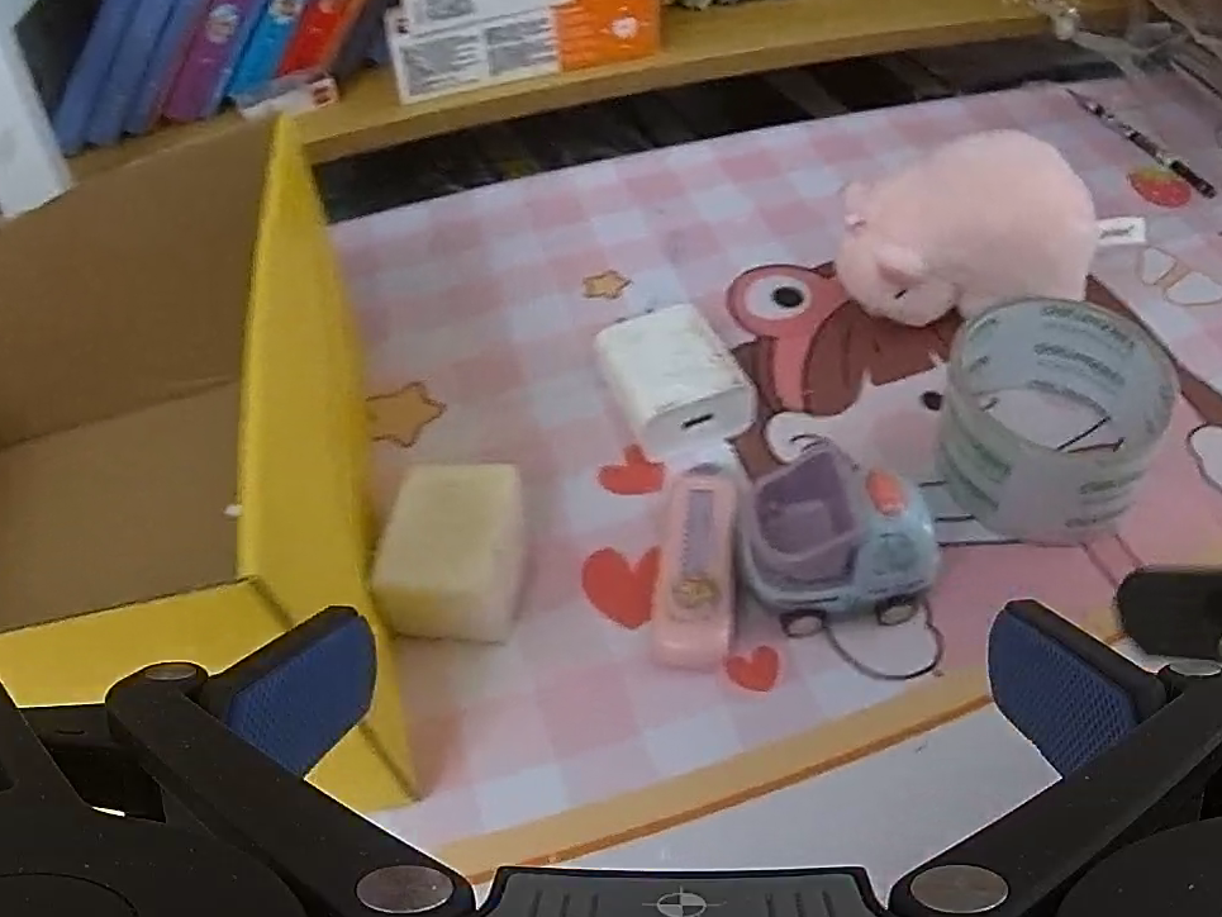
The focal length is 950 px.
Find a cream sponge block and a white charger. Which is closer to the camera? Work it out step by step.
Cream sponge block: pixel (453, 547), depth ≈ 28.2 cm
White charger: pixel (679, 386), depth ≈ 33.3 cm
Depths: 28.2 < 33.3
Closer to the camera: cream sponge block
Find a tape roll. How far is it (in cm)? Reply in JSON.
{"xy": [1059, 404], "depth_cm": 35.3}
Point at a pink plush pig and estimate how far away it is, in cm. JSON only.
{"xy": [988, 221], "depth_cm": 34.5}
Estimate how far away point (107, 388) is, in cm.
36.0
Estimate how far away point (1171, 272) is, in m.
0.409
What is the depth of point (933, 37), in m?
0.532
